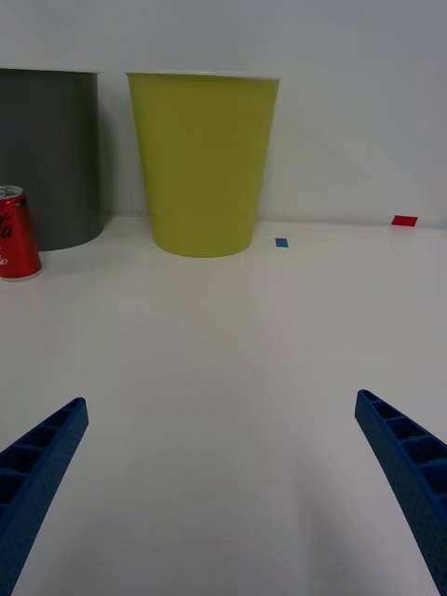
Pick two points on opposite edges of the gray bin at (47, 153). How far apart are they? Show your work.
True span ≈ 22.8 cm
Opposite edges: (45, 71), (53, 249)
Span in the image = sqrt((53 - 45)^2 + (249 - 71)^2) = 178 px
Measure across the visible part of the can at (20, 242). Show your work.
True span ≈ 10.9 cm
Opposite edges: (20, 187), (20, 278)
Span in the image = 278 - 187 = 91 px
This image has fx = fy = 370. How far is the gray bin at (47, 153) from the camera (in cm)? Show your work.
Depth = focal length * true span / span in the image = 370 * 22.8 / 178 = 47.4 cm
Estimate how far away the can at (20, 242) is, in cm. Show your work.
Depth = focal length * true span / span in the image = 370 * 10.9 / 91 = 44.3 cm
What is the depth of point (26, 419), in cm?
27.0
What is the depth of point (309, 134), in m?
0.595
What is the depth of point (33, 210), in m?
0.495
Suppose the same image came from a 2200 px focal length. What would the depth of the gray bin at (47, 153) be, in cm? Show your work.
Depth = focal length * true span / span in the image = 2200 * 22.8 / 178 = 281.8 cm
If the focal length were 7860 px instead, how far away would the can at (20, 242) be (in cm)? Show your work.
Depth = focal length * true span / span in the image = 7860 * 10.9 / 91 = 941.5 cm
